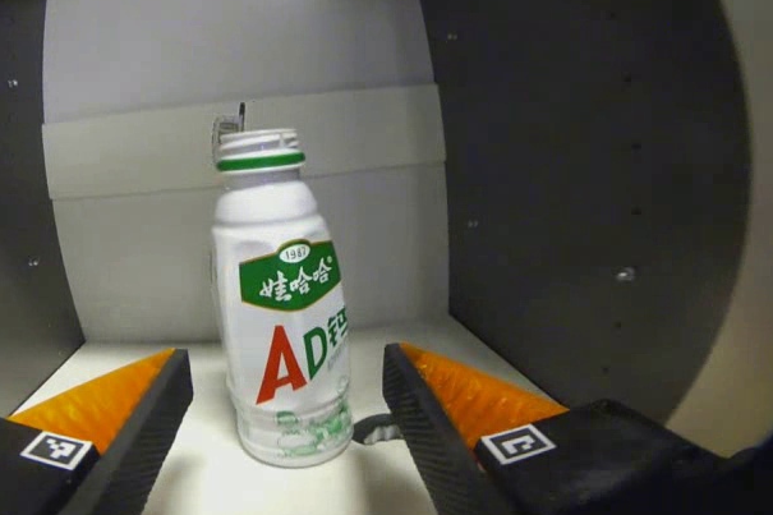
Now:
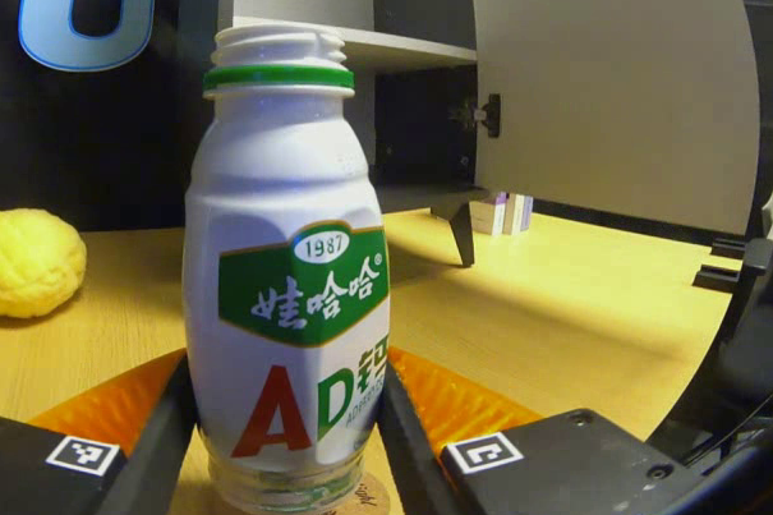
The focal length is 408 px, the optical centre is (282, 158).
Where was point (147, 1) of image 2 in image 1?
hidden
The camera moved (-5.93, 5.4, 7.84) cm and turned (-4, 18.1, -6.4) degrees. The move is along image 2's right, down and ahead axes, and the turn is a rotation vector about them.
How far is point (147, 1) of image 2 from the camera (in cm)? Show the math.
Same point in image 1: hidden, so can't triangulate
Depth by eye ≈ 73.4 cm
